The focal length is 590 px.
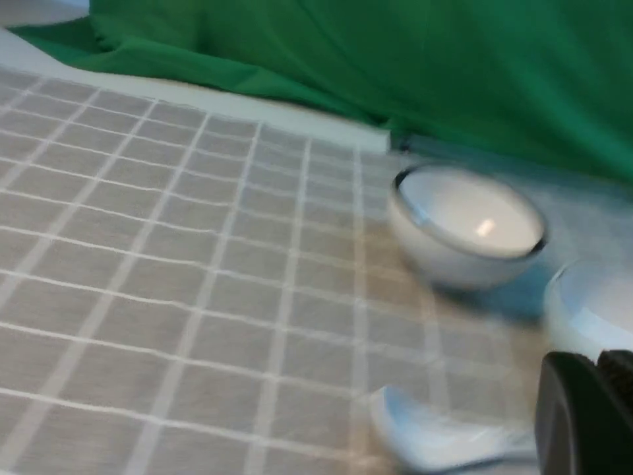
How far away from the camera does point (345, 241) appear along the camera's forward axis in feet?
1.426

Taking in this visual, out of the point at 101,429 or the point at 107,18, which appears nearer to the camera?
the point at 101,429

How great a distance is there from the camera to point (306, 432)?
285mm

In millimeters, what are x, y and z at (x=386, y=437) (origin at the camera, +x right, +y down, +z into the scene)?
(34, 99, 293)

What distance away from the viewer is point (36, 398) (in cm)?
26.5

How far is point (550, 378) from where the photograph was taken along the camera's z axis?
0.109 meters

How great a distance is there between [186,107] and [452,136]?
0.278 metres

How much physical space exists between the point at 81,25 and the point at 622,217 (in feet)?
1.935

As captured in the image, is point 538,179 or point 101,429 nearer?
point 101,429

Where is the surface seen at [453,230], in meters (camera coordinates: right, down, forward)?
(0.103, -0.005, 0.444)

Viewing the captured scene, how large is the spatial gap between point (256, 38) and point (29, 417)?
1.493ft

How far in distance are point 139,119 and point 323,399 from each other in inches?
12.74

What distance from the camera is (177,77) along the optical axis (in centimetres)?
60.6

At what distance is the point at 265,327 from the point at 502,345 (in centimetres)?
15.6

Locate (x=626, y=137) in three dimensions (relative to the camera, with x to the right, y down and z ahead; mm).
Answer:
(339, -110, 636)

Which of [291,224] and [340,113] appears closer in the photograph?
[291,224]

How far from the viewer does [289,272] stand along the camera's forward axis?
15.23 inches

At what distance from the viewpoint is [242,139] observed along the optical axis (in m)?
0.535

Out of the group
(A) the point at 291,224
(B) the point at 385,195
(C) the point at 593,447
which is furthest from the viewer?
(B) the point at 385,195

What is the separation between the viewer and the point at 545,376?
0.365 feet

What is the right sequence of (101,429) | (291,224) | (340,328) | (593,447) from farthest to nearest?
1. (291,224)
2. (340,328)
3. (101,429)
4. (593,447)

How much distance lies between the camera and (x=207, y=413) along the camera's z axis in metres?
0.280

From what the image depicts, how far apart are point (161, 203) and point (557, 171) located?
1.459 feet
